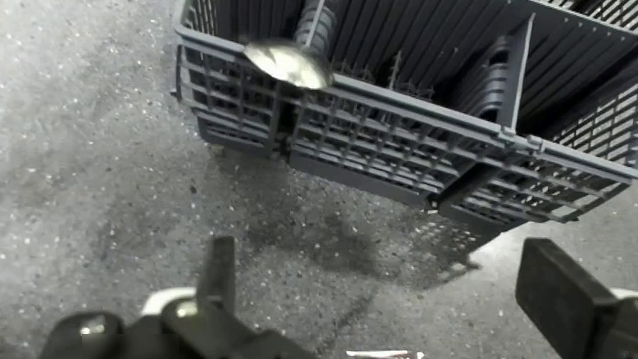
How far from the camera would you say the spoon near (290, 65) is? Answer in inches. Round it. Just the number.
8
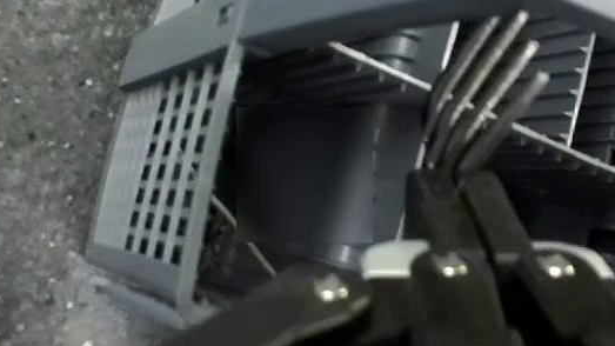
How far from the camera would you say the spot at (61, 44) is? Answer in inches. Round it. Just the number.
12
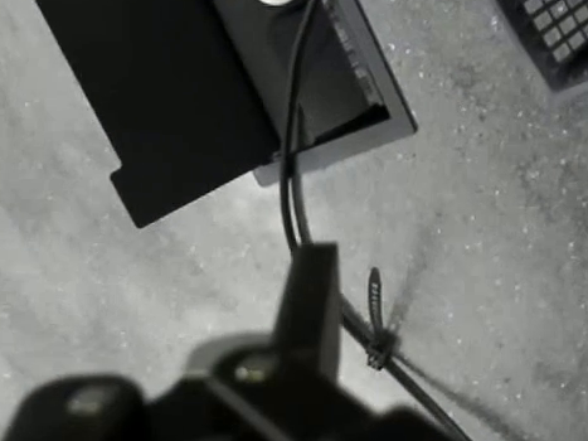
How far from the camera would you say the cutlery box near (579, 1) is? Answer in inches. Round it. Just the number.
14
